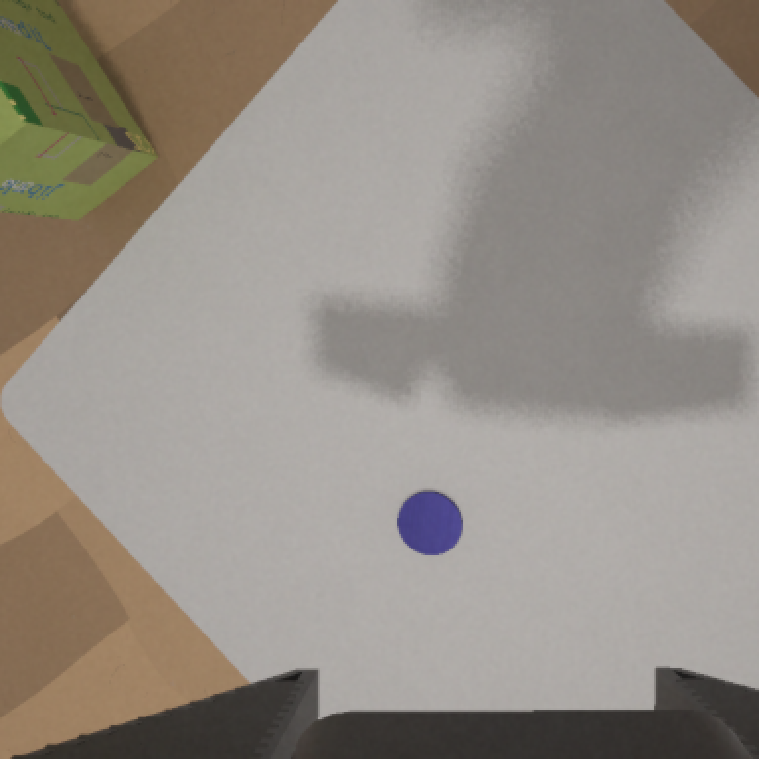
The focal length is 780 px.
Vertical direction from the gripper's centerline to the box seen at column 34, row 113 in wrist view ... up
pixel column 674, row 165 depth along approach from the gripper tips (cm) ... 11
sideways move to the box seen at column 34, row 113 (cm; use signs: + is left) ... 12
jaw alignment to pixel column 28, row 24 (cm; use signs: + is left and down) ... (14, -17)
pixel column 674, row 165 side-to-side offset from the jaws (cm; positive means left) ... -7
